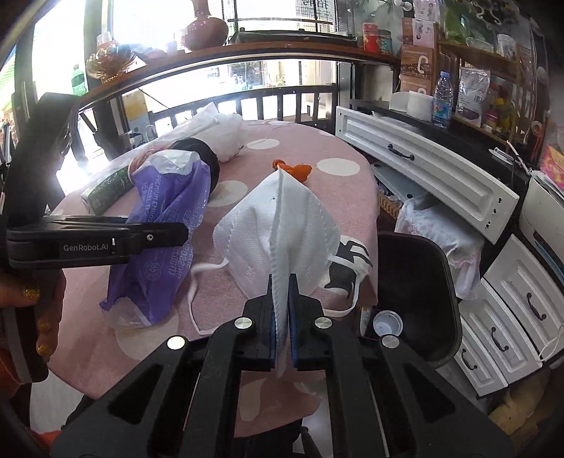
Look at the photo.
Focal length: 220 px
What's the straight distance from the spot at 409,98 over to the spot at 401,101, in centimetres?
4.1 centimetres
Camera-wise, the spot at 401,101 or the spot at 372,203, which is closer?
The spot at 372,203
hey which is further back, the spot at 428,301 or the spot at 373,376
The spot at 428,301
